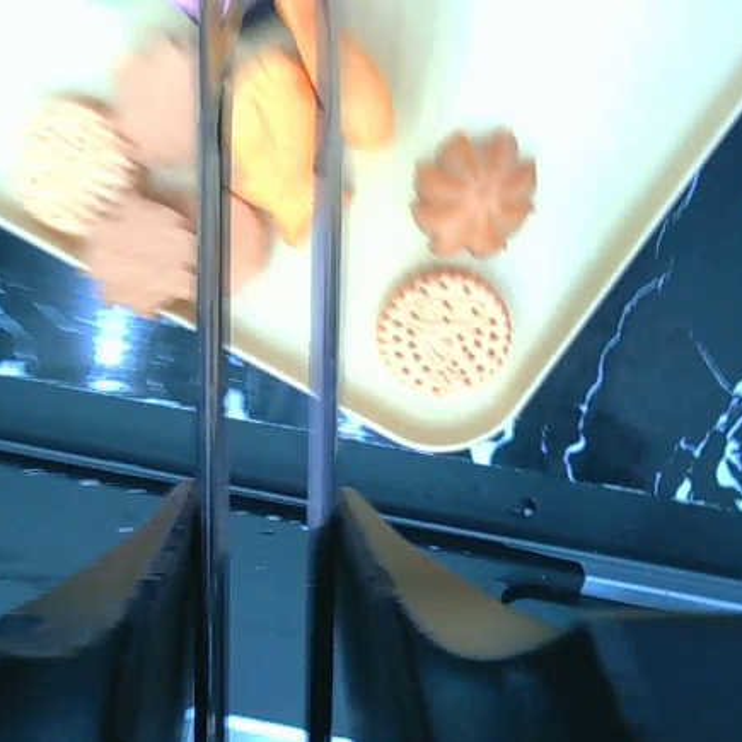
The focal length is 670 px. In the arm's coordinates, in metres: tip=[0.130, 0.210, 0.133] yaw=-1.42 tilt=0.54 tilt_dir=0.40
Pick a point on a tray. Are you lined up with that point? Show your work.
Tray: at (616, 92)
Going straight down, the gripper lands at: (318, 353)
Error right in the image ≈ 0.099 m
Error up in the image ≈ 0.095 m
Image right, in the arm's axes = (cos(yaw), sin(yaw)) = (cos(-1.42), sin(-1.42)) = (0.150, -0.989)
Image up, in the arm's axes = (-sin(yaw), cos(yaw)) = (0.989, 0.150)
Move = error right × image right + error up × image up = 0.099 × (0.150, -0.989) + 0.095 × (0.989, 0.150) = (0.109, -0.084) m
New position = tip + move = (0.130, 0.210) + (0.109, -0.084) = (0.239, 0.126) m
Distance to move = √(0.109² + (-0.084)²) = 0.138 m
Lined up (within 0.02 m)? 0.138 ≥ 0.02, so no
